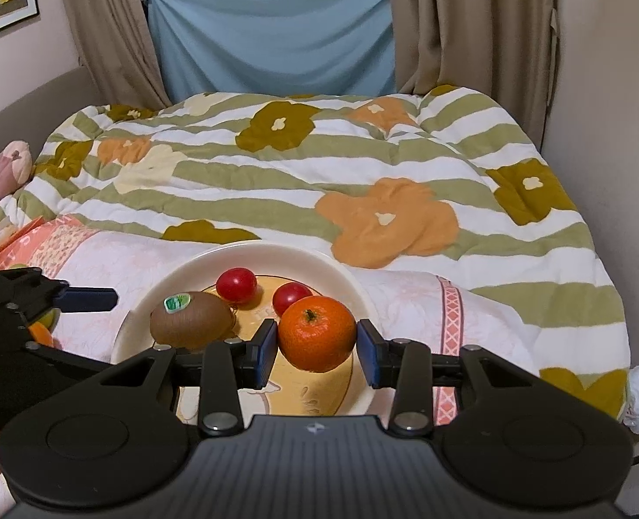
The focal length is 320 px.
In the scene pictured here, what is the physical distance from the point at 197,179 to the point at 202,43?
955 millimetres

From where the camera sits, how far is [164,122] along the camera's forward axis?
1127 millimetres

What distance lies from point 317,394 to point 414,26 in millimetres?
1134

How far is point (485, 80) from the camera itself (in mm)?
916

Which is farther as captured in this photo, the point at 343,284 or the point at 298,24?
the point at 298,24

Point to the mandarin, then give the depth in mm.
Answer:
(316,332), 127 mm

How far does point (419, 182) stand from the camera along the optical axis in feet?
2.164

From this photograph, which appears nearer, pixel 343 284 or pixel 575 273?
pixel 343 284

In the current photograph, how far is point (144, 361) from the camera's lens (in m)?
0.082

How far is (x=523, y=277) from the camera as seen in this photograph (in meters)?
0.449

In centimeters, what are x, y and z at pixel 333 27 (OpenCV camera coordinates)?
(6.2, -96.0, 110.1)

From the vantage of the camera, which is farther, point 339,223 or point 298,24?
point 298,24

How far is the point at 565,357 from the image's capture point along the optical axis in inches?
13.88

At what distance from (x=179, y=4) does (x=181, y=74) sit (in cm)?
38.5

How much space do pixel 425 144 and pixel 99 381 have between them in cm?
77.4

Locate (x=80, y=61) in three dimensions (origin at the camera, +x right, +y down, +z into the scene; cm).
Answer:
(-126.2, -103.9, 112.4)

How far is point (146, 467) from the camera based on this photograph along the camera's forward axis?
40mm

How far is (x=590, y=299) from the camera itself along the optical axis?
0.378 m
